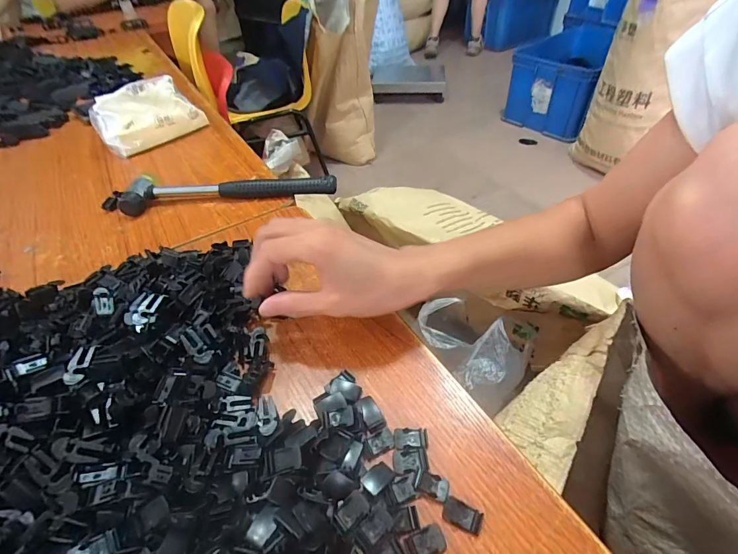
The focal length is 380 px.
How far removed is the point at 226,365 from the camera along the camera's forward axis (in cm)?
27.1

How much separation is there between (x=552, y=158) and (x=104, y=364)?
1822 millimetres

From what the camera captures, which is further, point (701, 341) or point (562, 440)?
point (562, 440)

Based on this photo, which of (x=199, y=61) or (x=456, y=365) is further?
(x=199, y=61)

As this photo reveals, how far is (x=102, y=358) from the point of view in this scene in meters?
0.241

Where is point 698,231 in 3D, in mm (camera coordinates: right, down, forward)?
(161, -22, 184)

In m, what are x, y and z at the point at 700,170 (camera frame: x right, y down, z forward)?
(0.166, -0.053, 0.189)

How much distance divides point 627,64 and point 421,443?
4.967 ft

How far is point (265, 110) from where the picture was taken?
1352 mm

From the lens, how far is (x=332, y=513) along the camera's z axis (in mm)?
199

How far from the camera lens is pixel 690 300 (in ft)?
0.710

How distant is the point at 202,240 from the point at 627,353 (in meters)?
0.424

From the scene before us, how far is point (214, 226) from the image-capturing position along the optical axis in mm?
407

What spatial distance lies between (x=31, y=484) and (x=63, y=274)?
0.773 feet

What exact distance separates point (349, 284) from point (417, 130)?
6.119ft

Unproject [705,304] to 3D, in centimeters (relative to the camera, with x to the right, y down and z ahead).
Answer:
(18.8, 1.5, 21.1)

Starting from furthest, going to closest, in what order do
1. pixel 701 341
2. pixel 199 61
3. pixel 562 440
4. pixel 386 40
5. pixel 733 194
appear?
pixel 386 40, pixel 199 61, pixel 562 440, pixel 701 341, pixel 733 194

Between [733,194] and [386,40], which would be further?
[386,40]

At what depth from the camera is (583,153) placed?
152.3 centimetres

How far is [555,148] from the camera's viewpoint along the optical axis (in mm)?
1679

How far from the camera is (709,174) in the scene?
0.184 metres

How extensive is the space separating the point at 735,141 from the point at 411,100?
2.201 metres

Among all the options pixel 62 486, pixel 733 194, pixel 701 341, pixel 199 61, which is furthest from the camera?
pixel 199 61
